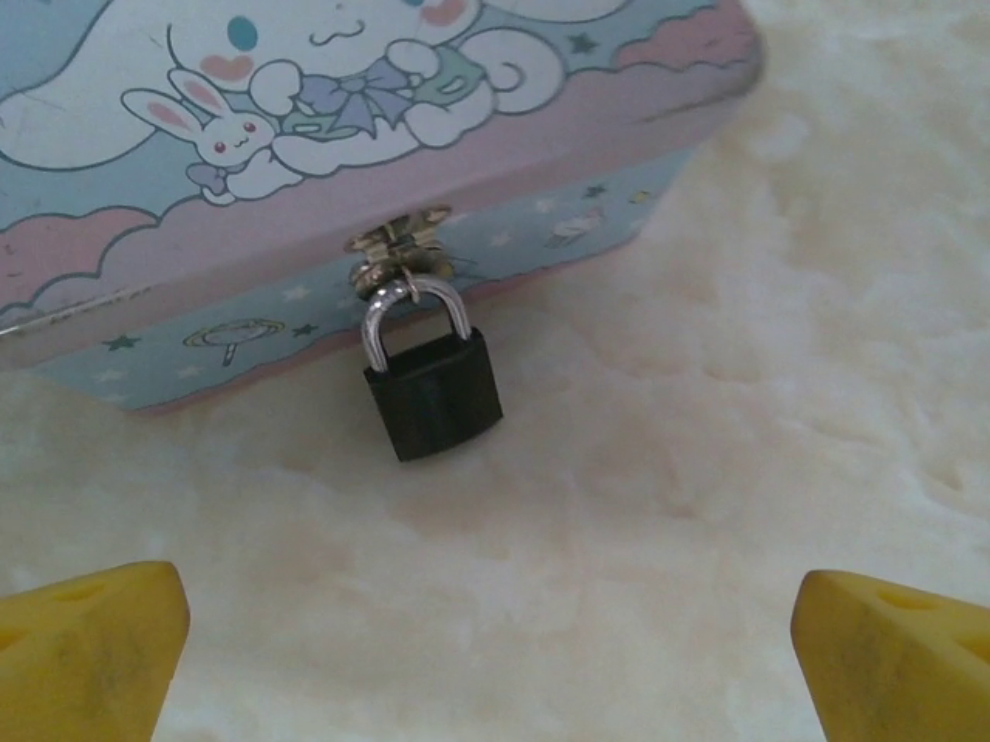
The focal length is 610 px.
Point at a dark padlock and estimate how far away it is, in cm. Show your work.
Location: (435, 390)
Edge pixels: (370, 386), (483, 340)
Apparent size = sqrt((483 - 370)**2 + (386 - 340)**2) = 122 px
Actual size ~ 3.1 cm
Depth = focal length * actual size / apparent size = 610 * 3.1 / 122 = 15.5 cm
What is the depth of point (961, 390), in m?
0.20
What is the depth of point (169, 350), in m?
0.13
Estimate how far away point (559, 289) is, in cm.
19.1
